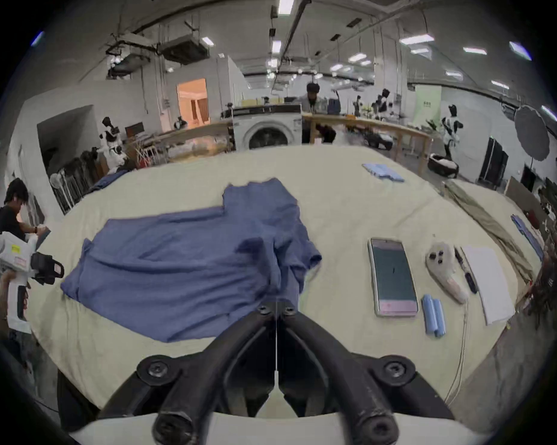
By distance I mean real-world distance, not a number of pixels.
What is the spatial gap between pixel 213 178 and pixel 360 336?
0.649 metres

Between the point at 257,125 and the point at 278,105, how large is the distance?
0.833 ft

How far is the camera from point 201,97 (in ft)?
15.449

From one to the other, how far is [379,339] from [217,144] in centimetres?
222.4

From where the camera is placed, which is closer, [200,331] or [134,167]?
[200,331]

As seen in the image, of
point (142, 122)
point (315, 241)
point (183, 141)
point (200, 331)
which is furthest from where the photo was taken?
point (142, 122)

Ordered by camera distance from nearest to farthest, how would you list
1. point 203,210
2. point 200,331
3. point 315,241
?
1. point 200,331
2. point 315,241
3. point 203,210

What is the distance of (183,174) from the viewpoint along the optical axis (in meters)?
0.697

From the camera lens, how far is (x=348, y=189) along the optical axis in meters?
0.493

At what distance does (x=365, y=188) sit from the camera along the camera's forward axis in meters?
0.498

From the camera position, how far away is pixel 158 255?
300mm

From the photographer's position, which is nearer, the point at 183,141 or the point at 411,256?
the point at 411,256

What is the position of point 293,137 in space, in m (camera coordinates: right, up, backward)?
(0.136, 0.754, -1.401)

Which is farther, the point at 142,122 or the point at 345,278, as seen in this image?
the point at 142,122

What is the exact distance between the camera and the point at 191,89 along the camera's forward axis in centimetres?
439.9

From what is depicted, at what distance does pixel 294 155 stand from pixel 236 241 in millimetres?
609

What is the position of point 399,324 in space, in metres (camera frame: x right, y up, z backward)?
(0.181, -0.150, -0.183)

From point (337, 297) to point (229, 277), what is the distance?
0.173m

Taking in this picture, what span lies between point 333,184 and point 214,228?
0.378m

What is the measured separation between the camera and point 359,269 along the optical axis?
10.55 inches

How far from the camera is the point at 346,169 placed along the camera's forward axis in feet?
2.088

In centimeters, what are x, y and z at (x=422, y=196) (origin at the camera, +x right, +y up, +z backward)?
(51.6, 9.6, -46.7)

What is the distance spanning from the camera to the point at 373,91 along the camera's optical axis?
178.33 inches
